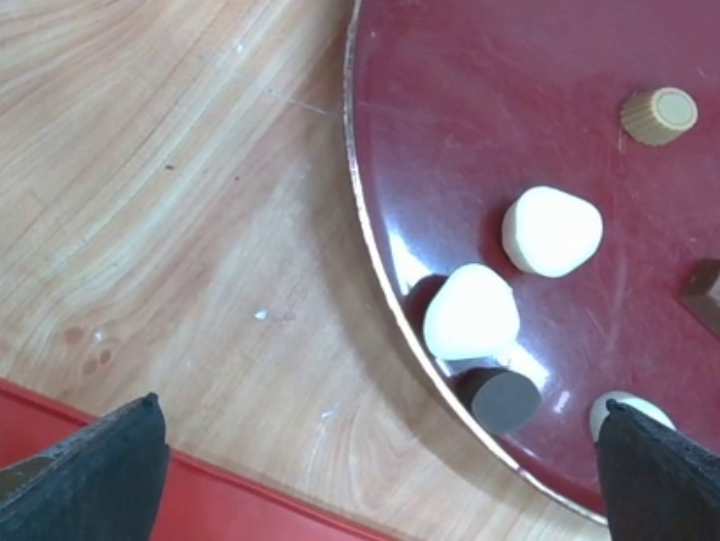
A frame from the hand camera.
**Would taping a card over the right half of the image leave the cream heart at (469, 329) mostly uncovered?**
No

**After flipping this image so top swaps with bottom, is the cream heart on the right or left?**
Right

